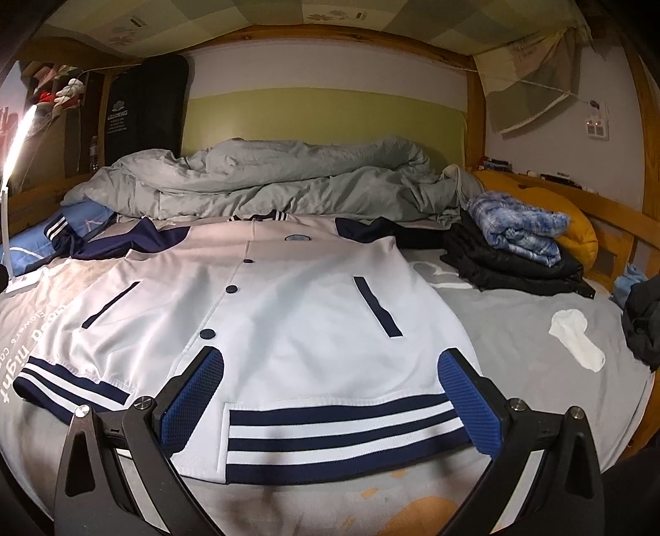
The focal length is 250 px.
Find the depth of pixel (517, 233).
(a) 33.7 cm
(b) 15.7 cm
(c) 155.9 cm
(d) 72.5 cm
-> a
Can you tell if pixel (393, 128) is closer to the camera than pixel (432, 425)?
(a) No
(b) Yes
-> a
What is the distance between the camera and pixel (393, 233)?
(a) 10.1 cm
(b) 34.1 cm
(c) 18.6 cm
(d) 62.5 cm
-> d
